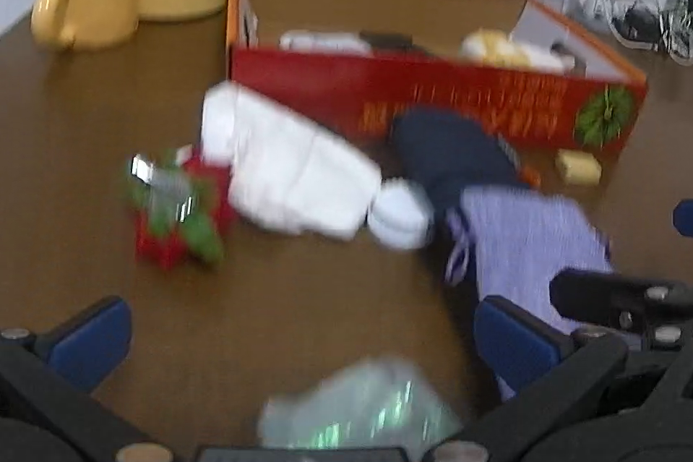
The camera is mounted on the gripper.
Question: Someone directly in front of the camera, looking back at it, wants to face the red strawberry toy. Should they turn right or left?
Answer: right

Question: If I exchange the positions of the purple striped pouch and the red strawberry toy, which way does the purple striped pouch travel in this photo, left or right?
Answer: left

